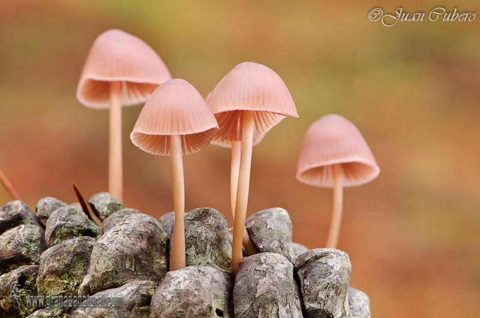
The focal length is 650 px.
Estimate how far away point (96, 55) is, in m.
0.125
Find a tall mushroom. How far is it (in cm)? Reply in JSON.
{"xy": [246, 124], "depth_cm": 10.0}
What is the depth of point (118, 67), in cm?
12.3
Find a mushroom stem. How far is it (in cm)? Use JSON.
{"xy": [242, 188], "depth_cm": 9.9}
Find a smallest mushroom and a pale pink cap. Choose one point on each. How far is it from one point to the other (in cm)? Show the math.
Smallest mushroom: at (335, 162), depth: about 12.2 cm
Pale pink cap: at (121, 69), depth: about 12.3 cm
Difference in the image plane: about 4.4 cm
Depth difference = 12.3 - 12.2 = 0.1 cm
Distance = sqrt(difference in the image plane^2 + depth difference^2) = sqrt(4.4^2 + 0.1^2) = 4.4 cm
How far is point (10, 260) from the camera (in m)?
0.103
